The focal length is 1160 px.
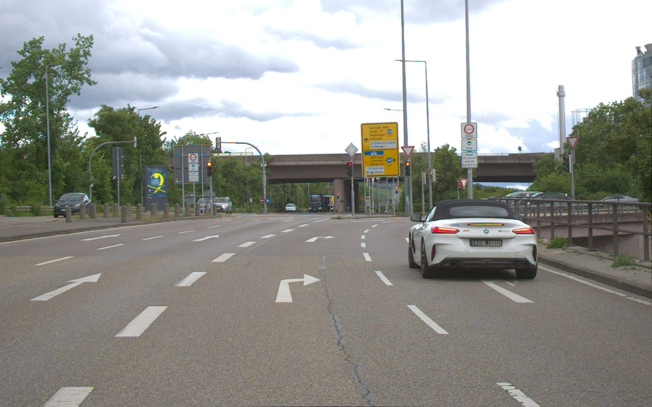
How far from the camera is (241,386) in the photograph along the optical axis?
28.9 feet

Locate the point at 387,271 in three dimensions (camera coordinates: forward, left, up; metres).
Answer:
(20.61, -1.14, -1.28)

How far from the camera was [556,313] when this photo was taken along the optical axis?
1422 cm

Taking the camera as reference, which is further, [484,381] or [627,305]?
[627,305]

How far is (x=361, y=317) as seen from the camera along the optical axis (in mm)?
13729

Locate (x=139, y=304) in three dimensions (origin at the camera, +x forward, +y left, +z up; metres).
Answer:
(14.95, 2.36, -1.34)

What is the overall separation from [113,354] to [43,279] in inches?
347

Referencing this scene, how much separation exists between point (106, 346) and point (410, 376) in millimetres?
3188

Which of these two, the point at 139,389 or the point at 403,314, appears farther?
the point at 403,314

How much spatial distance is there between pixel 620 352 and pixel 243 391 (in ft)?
13.3

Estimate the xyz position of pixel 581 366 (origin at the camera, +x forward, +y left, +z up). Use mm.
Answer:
(9949, -2204, -1418)

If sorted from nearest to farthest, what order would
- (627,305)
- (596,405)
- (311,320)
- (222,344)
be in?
1. (596,405)
2. (222,344)
3. (311,320)
4. (627,305)

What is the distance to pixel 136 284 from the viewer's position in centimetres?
1790

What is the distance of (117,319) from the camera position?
1328cm

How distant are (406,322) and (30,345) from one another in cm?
423

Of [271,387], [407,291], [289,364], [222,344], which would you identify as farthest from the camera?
[407,291]

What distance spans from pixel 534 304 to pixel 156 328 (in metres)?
5.38

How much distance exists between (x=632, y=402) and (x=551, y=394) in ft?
1.88

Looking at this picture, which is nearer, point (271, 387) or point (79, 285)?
point (271, 387)

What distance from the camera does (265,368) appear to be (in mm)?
9714

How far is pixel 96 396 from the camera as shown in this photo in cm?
839

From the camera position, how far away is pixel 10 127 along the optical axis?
238 feet

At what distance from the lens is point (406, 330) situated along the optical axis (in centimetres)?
1240
